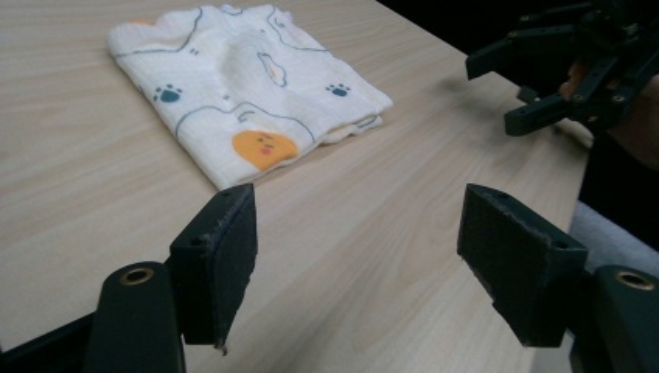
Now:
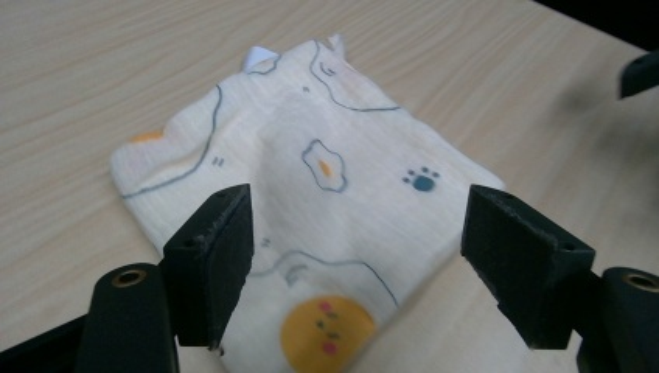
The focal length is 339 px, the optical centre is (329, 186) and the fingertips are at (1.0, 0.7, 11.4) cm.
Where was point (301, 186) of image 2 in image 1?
[255, 68]
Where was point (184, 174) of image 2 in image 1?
[168, 50]
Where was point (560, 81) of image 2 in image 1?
[441, 75]
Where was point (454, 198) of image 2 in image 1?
[359, 102]
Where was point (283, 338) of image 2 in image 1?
[234, 141]
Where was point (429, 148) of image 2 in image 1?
[345, 74]
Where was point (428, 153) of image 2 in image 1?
[344, 76]
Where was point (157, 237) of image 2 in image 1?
[143, 81]
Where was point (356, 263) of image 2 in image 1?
[289, 118]
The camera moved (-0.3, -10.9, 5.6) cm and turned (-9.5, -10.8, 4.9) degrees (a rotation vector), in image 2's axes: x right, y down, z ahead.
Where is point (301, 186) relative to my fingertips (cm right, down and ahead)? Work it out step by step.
In image 1: (255, 68)
Lens distortion: small
Without the rotation = (255, 68) rotated by (9.5, 10.8, -4.9) degrees = (304, 9)
Parallax in y = 9 - 186 = -177 px
Pixels from centre = 9 - 186 = -177 px
Depth = (focal length * move down - pixels from centre * move ahead) / parallax = (339 * (-10.9) - (-177) * 5.6) / (-177) = (-3695.1 - (-991.2)) / (-177) = -2703.9 / (-177) = 15.3 cm
Right of the camera = (x - centre x) * depth / focal length = (301 - 329) * 15.3 / 339 = -1.3 cm
Down from the camera = (y - centre y) * depth / focal length = (186 - 186) * 15.3 / 339 = 0.0 cm
Offset = (right, down, depth) - fingertips = (-1.3, 0.0, 15.3) - (1.0, 0.7, 11.4) = (-2.3, -0.7, 3.9) cm
Between the fingers? no
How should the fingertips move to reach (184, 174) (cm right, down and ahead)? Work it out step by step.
In image 1: (168, 50)
Lens distortion: small
Without the rotation = (168, 50) rotated by (9.5, 10.8, -4.9) degrees = (218, 5)
Parallax in y = 5 - 174 = -169 px
Pixels from centre = 5 - 186 = -181 px
Depth = (focal length * move down - pixels from centre * move ahead) / parallax = (339 * (-10.9) - (-181) * 5.6) / (-169) = (-3695.1 - (-1013.6)) / (-169) = -2681.5 / (-169) = 15.9 cm
Right of the camera = (x - centre x) * depth / focal length = (184 - 329) * 15.9 / 339 = -6.8 cm
Down from the camera = (y - centre y) * depth / focal length = (174 - 186) * 15.9 / 339 = -0.6 cm
Offset = (right, down, depth) - fingertips = (-6.8, -0.6, 15.9) - (1.0, 0.7, 11.4) = (-7.8, -1.3, 4.5) cm
Between the fingers? no
